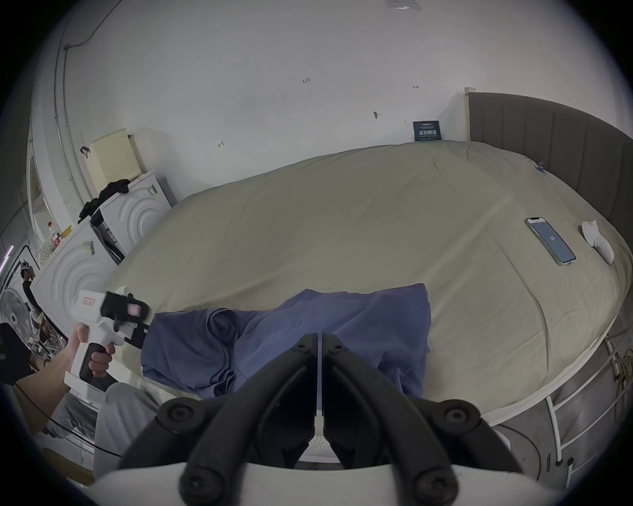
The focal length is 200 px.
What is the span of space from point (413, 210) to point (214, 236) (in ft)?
1.769

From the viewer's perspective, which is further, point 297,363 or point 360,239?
point 360,239

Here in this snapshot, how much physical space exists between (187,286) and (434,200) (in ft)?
1.981

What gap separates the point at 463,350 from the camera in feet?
0.534

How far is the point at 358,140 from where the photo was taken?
1.009 meters

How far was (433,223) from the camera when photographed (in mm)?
335

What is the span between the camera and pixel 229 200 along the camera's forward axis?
2.575 ft

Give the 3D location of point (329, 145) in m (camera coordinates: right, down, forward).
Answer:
(0.072, -0.634, 1.049)

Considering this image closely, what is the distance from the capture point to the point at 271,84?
2.701 ft

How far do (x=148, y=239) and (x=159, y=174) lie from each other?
0.818 metres

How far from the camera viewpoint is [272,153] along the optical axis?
1.101 meters

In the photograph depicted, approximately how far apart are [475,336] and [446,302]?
60mm

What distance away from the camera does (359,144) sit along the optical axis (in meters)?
1.028

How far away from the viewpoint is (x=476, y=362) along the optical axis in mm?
145

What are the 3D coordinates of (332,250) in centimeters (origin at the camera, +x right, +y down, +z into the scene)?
(2.9, -0.5, 35.1)

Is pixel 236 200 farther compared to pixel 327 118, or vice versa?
pixel 327 118

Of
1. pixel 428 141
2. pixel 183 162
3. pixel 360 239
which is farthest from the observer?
pixel 183 162

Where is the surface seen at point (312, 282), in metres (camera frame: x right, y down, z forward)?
(-0.007, 0.046, 0.306)

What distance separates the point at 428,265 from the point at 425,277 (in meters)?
0.025

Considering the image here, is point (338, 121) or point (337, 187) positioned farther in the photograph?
point (338, 121)

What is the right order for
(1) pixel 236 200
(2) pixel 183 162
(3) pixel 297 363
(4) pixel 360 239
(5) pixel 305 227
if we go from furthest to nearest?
(2) pixel 183 162, (1) pixel 236 200, (5) pixel 305 227, (4) pixel 360 239, (3) pixel 297 363

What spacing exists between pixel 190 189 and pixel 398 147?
4.853 feet

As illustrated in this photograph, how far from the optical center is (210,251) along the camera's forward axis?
18.69 inches
